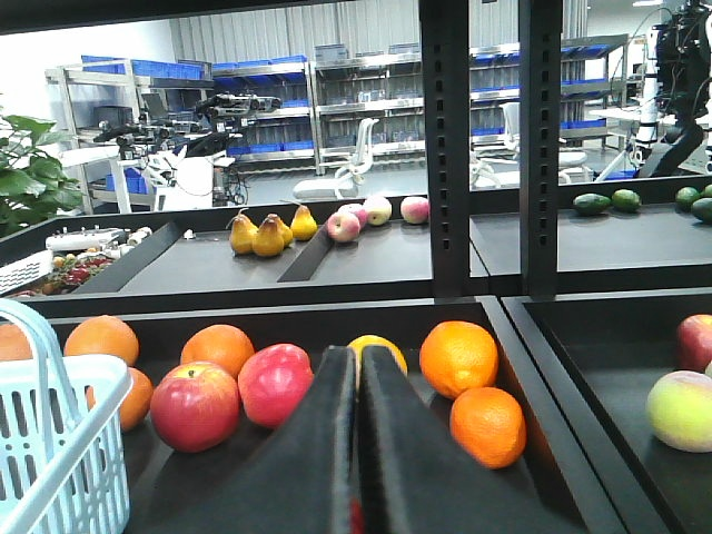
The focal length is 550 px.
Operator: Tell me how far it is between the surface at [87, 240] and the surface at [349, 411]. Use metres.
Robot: 1.498 m
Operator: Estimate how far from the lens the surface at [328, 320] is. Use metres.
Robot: 0.796 m
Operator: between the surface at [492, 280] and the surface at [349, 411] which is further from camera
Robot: The surface at [492, 280]
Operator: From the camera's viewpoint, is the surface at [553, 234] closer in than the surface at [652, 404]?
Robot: No
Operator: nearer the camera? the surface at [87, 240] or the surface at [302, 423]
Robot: The surface at [302, 423]
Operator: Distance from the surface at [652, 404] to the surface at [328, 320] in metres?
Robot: 0.414 m
